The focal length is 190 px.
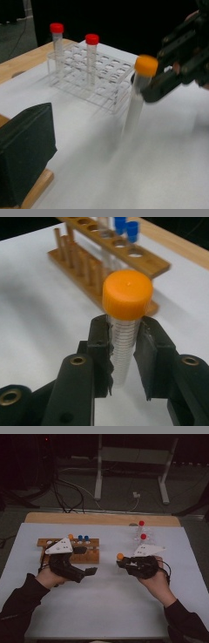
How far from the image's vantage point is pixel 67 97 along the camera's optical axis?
38.5 cm

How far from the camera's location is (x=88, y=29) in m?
1.317

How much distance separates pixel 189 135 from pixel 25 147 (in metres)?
0.318

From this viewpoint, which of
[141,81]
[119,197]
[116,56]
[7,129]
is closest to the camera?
[7,129]

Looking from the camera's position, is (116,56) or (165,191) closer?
(165,191)

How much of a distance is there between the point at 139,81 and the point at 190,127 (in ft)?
0.717

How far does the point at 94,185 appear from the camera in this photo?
0.820ft

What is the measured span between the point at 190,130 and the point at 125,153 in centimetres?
14.1

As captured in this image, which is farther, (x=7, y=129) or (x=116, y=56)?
(x=116, y=56)

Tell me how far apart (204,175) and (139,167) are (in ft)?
0.322

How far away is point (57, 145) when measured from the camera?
0.296 meters

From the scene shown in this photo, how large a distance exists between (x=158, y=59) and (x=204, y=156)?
190 mm

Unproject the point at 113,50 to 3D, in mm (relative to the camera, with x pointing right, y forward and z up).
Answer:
(29, 575, 165)

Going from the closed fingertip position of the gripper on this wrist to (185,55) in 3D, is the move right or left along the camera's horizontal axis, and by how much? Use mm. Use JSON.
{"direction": "right", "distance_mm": 75}

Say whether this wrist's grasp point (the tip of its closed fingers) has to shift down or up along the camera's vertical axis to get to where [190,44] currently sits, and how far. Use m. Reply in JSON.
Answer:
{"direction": "up", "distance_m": 0.077}

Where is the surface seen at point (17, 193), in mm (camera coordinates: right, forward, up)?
(-29, 66, -30)

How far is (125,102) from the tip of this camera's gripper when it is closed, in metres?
0.278

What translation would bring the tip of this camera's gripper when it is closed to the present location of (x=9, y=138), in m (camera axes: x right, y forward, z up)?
(-0.050, -0.049, -0.003)

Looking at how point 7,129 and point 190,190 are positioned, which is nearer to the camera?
point 7,129

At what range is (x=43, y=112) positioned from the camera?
8.2 centimetres

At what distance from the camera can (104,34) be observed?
4.055 ft

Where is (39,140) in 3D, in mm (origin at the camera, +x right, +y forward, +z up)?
(-26, 80, -15)

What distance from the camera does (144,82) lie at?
0.180 metres

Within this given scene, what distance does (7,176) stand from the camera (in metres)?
0.062

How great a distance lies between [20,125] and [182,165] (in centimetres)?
27.3

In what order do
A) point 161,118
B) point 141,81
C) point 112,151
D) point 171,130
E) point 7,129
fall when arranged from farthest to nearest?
point 161,118 → point 171,130 → point 112,151 → point 141,81 → point 7,129

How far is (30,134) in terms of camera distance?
73mm
